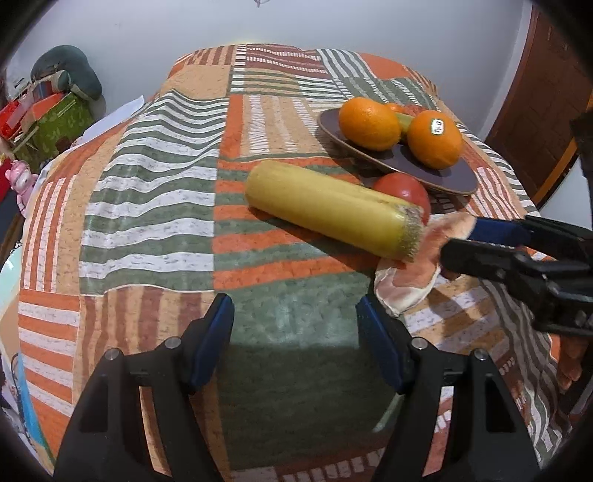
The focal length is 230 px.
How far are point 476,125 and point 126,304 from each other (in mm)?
2445

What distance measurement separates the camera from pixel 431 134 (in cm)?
17.6

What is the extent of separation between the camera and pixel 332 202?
11.8 centimetres

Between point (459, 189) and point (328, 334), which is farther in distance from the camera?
point (459, 189)

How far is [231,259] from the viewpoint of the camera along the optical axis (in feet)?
0.45

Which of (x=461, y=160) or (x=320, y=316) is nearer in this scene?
(x=320, y=316)

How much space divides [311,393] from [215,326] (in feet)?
0.19

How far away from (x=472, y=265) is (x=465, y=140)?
343 millimetres

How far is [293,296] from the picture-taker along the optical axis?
12.6 centimetres

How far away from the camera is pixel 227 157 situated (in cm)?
18.1

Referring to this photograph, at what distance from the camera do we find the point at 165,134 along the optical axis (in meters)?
0.18

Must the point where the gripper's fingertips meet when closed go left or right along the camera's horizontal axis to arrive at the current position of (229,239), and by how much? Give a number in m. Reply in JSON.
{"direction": "left", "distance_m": 0.044}

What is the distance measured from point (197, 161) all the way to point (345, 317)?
0.16 m

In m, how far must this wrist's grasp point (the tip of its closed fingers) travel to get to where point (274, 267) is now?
0.02

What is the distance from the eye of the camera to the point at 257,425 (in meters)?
0.08

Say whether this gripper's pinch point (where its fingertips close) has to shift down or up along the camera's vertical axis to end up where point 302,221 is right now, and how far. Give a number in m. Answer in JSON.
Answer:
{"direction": "up", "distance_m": 0.045}

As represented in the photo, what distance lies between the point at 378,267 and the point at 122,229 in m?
0.18

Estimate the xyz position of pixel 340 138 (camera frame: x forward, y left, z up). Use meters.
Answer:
(0.190, -0.038, 0.091)

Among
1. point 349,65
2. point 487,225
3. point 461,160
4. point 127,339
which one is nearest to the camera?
point 127,339

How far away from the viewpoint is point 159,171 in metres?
0.17

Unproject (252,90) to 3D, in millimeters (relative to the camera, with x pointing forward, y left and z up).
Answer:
(301, 71, 235)

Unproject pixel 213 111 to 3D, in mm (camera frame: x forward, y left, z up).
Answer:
(247, 109, 164)

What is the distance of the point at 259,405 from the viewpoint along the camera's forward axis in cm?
8.6

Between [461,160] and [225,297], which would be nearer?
[225,297]

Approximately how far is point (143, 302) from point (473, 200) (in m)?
0.31

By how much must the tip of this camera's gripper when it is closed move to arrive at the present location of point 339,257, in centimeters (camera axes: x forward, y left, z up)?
(1.3, -2.7, 2.3)

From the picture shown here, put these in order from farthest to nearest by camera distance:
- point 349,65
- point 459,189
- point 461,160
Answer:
point 349,65 → point 461,160 → point 459,189
